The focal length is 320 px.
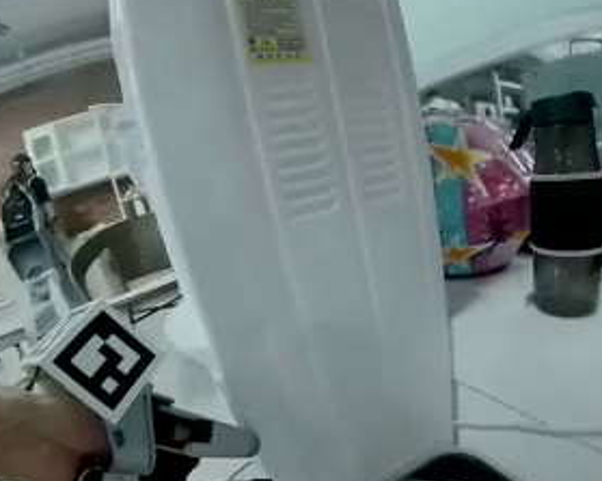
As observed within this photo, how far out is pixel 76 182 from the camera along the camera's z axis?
9.626ft

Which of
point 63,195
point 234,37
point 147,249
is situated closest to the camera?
point 234,37

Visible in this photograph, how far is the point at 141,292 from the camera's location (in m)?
1.074

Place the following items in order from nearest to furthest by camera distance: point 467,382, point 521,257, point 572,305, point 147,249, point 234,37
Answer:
point 234,37 → point 572,305 → point 467,382 → point 521,257 → point 147,249

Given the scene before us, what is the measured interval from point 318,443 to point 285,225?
0.233 m

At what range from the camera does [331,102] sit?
30.6 cm

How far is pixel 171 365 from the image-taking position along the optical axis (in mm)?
1409

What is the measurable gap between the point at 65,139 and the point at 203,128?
11.542 feet

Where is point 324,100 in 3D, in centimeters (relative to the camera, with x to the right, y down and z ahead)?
(2.0, -13.1, 30.3)

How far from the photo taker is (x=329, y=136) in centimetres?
30.6

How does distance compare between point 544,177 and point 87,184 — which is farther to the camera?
point 87,184

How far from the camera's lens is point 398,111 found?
33.7 centimetres

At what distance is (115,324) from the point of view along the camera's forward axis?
21.9 centimetres

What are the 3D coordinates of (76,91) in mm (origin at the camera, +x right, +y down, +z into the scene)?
(-2300, -1614, 3077)

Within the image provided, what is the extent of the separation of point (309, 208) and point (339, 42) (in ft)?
0.550

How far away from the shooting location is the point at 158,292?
107.8cm

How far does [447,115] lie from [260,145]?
334 mm

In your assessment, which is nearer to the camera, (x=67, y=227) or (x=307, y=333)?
(x=307, y=333)

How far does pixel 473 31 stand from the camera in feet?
2.071

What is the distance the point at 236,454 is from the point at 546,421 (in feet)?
1.129

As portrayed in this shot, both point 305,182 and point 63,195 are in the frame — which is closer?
point 305,182

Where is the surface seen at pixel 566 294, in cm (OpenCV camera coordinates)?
(31.7, 5.0, 31.3)

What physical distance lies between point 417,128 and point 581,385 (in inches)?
13.38
